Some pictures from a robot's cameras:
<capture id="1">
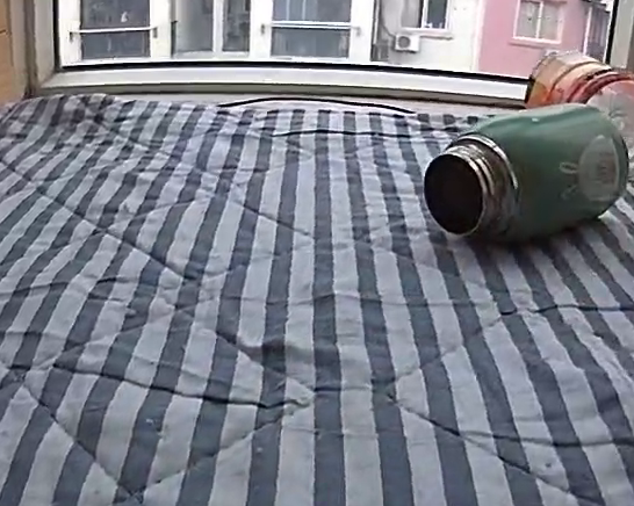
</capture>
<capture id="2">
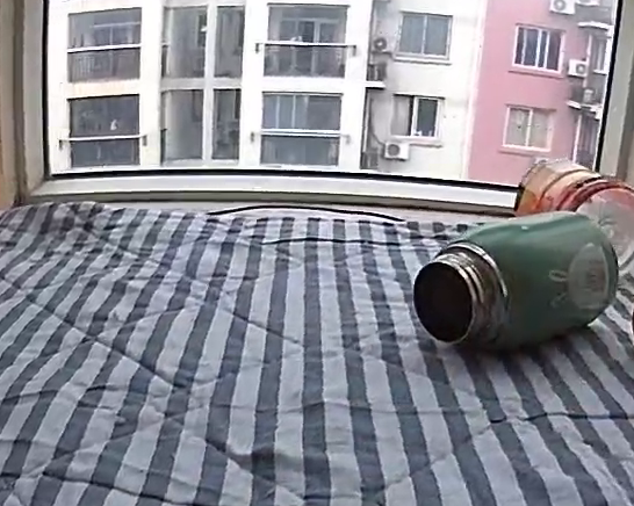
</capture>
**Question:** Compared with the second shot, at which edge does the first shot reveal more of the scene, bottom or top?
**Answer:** bottom

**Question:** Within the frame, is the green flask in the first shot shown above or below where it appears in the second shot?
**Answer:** above

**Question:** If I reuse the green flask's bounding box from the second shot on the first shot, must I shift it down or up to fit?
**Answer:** up

